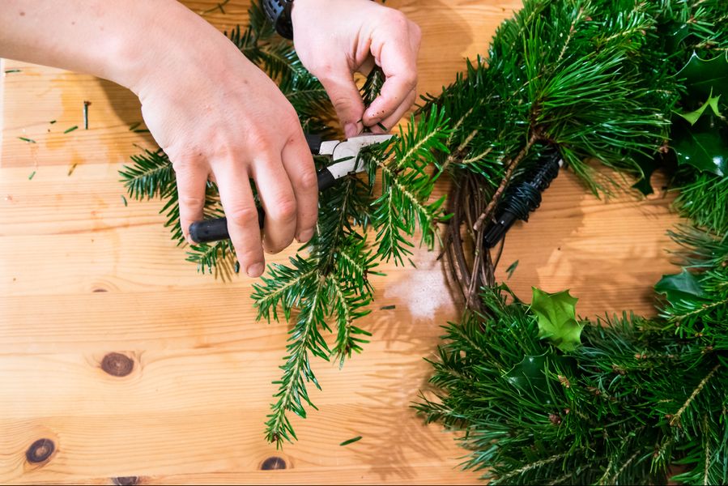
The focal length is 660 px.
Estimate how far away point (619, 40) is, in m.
0.518
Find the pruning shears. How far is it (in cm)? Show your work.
Position in the image: (324, 177)
Endpoints: (193, 239), (392, 135)
Size in the image = √((392 − 193)² + (239 − 135)²) = 225 px
Actual size ≈ 17.0 cm
Distance = focal length × actual size / size in the image = 660 × 17.0 / 225 = 49.9 cm
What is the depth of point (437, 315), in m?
0.616
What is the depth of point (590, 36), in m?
0.534
